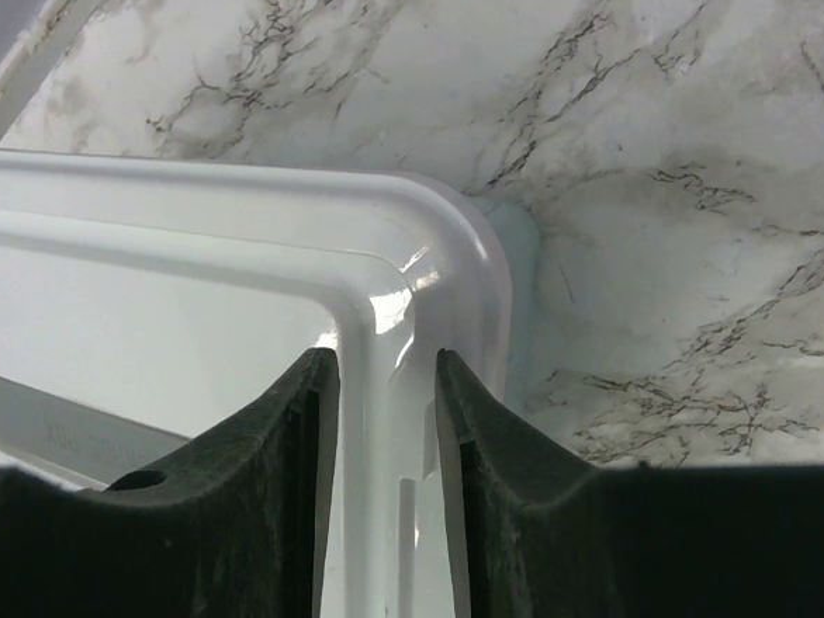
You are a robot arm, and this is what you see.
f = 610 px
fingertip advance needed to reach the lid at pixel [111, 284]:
5 cm
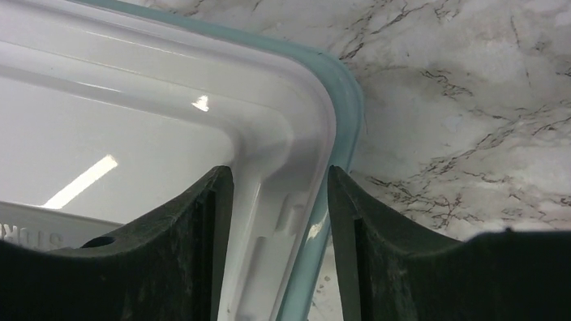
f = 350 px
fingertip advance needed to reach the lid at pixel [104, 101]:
3 cm
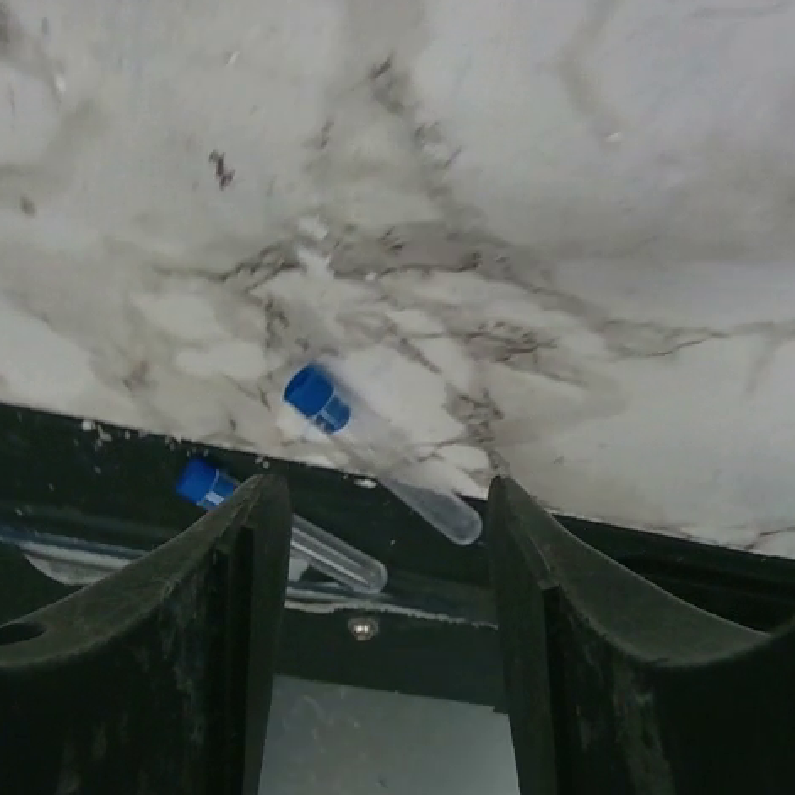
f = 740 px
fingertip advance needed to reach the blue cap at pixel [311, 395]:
6 cm
